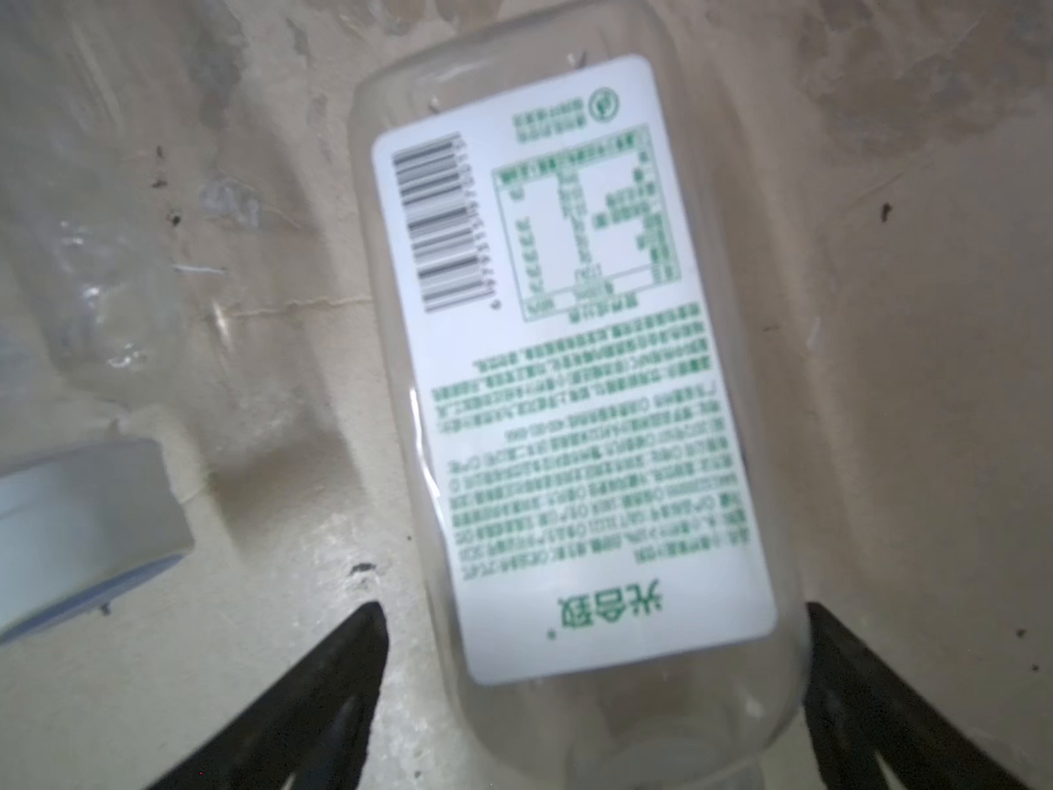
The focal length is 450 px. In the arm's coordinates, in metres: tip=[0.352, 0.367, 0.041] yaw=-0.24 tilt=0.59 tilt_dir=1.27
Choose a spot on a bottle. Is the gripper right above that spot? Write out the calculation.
Bottle: pixel (614, 594)
Going straight down, the gripper lands at: (587, 643)
Gap right in the image ≈ 0.003 m
Gap up in the image ≈ 0.016 m
Image right, in the arm's axes = (cos(yaw), sin(yaw)) = (cos(-0.24), sin(-0.24)) = (0.971, -0.238)
Image up, in the arm's axes = (-sin(yaw), cos(yaw)) = (0.238, 0.971)
Move = gap right × image right + gap up × image up = 0.003 × (0.971, -0.238) + 0.016 × (0.238, 0.971) = (0.007, 0.015) m
Target = tip + move = (0.352, 0.367) + (0.007, 0.015) = (0.359, 0.382) m
Length of the move = √(0.007² + 0.015²) = 0.017 m
Lined up (within 0.02 m)? 0.017 < 0.02, so yes
